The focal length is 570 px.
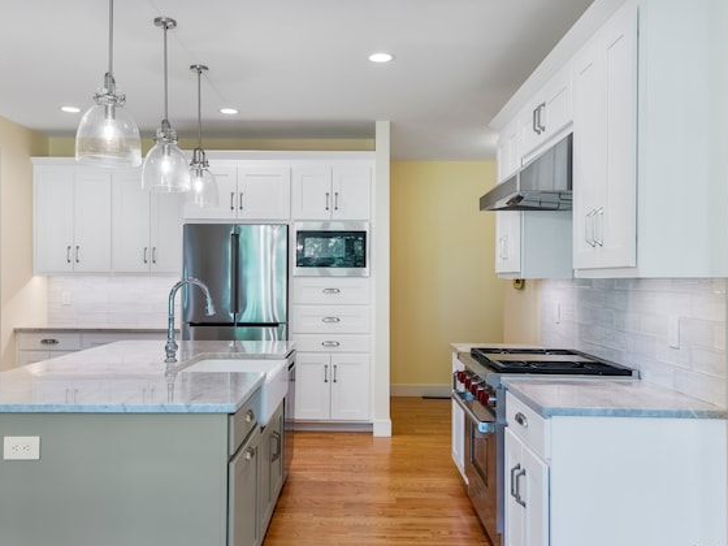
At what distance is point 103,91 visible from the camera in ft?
7.09

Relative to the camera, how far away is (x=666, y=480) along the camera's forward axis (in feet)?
6.28

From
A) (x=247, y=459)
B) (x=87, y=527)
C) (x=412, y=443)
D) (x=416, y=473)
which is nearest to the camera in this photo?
(x=87, y=527)

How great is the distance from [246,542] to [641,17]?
2388 mm

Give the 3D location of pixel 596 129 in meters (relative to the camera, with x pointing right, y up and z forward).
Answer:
(0.91, 0.56, 2.25)

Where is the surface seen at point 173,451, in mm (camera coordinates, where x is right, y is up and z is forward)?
(-651, -611, 1915)

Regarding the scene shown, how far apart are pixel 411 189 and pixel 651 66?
184 inches

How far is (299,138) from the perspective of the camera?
546 cm

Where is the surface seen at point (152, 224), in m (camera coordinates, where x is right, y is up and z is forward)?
(-1.92, 0.44, 5.09)

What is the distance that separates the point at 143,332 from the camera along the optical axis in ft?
15.9

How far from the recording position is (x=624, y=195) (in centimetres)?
202

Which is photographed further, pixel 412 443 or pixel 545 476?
pixel 412 443

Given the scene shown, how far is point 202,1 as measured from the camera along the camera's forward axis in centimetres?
275

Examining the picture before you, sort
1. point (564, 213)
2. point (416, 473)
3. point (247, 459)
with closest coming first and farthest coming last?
point (247, 459)
point (564, 213)
point (416, 473)

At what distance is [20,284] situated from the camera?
16.3 ft

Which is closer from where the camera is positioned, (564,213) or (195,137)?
(564,213)

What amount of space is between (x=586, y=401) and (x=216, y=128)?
13.6 ft

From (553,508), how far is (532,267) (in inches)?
62.2

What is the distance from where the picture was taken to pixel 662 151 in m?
1.94

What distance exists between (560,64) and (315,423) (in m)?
3.54

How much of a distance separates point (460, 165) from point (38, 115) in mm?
4295

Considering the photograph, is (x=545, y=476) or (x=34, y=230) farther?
(x=34, y=230)

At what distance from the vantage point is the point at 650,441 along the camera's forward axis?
1.92 m
